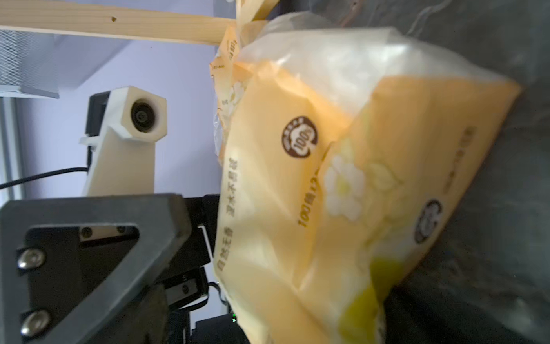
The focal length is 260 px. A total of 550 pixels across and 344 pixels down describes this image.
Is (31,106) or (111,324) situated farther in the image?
(31,106)

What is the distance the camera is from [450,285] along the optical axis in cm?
7.7

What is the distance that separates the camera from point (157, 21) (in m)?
0.19

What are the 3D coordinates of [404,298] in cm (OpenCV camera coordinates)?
(4.3, 3.9, 9.3)

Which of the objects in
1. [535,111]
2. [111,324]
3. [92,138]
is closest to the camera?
[535,111]

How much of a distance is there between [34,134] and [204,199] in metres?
0.51

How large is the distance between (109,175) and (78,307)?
90mm

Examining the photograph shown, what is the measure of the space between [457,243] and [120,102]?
0.592 feet

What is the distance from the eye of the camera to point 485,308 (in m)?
0.07

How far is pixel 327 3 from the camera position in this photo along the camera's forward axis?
12.2 cm

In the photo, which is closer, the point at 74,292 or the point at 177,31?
the point at 74,292

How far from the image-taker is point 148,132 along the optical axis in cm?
17.5

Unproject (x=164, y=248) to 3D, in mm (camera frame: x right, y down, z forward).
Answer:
(-36, 23, 86)

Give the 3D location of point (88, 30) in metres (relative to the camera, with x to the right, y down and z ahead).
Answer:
(-0.133, -0.094, 0.178)

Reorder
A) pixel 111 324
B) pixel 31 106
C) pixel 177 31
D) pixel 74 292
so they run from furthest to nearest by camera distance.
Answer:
pixel 31 106
pixel 177 31
pixel 74 292
pixel 111 324

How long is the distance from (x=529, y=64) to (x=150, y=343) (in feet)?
0.42

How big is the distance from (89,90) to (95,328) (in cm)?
57.0

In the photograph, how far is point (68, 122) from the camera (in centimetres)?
51.1

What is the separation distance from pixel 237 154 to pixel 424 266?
6.7 centimetres

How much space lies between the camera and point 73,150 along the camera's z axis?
0.52 m

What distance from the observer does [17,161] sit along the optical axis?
1.586 feet

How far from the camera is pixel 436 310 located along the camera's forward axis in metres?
0.08

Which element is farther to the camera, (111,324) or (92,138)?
(92,138)
